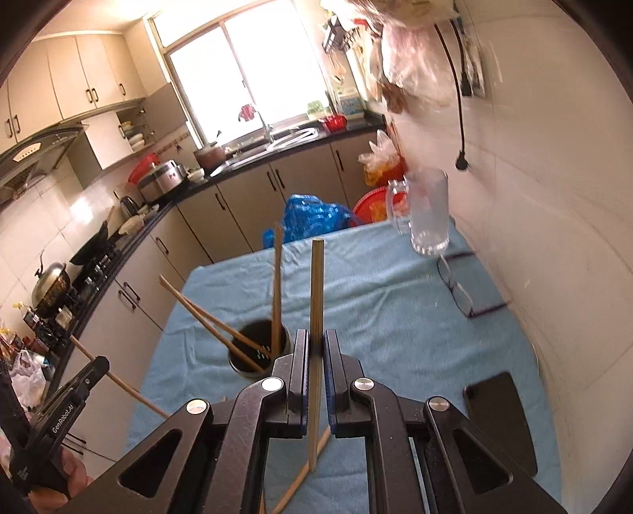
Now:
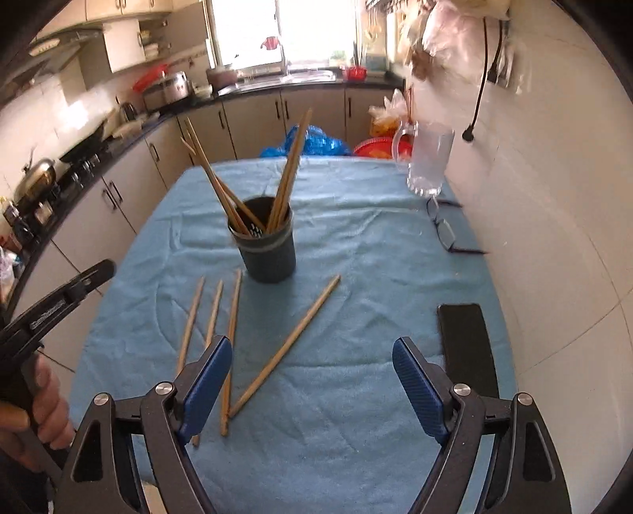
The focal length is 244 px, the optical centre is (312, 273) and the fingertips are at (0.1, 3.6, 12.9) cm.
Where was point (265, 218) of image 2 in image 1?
[267, 342]
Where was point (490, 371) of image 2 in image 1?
[525, 439]
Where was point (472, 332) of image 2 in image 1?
[504, 405]
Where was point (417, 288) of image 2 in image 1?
[441, 374]
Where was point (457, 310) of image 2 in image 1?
[485, 386]
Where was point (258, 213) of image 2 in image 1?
[258, 339]
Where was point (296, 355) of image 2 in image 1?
[322, 467]
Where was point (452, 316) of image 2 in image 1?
[480, 396]
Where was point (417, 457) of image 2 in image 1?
out of view
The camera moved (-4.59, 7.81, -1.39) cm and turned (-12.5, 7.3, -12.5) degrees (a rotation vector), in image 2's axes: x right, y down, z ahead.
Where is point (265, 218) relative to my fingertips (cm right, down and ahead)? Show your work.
Match in image 1: (267, 342)
Lens distortion: too large to triangulate
Depth ≈ 32.5 cm
Right of the camera ≈ -6.5 cm
Down from the camera ≈ -7.6 cm
Offset = (right, down, depth) − fingertips = (-6.5, -7.6, 32.5) − (0.1, 3.6, 12.9) = (-6.6, -11.2, 19.6) cm
Is that point where the fingertips would close? no
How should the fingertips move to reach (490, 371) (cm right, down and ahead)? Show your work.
Match in image 1: (525, 439)
Lens distortion: too large to triangulate
Depth ≈ 23.4 cm
Right of the camera ≈ 23.2 cm
Down from the camera ≈ 12.8 cm
Offset = (right, down, depth) − fingertips = (23.2, 12.8, 23.4) − (0.1, 3.6, 12.9) = (23.1, 9.2, 10.5) cm
Is that point where the fingertips would close? no
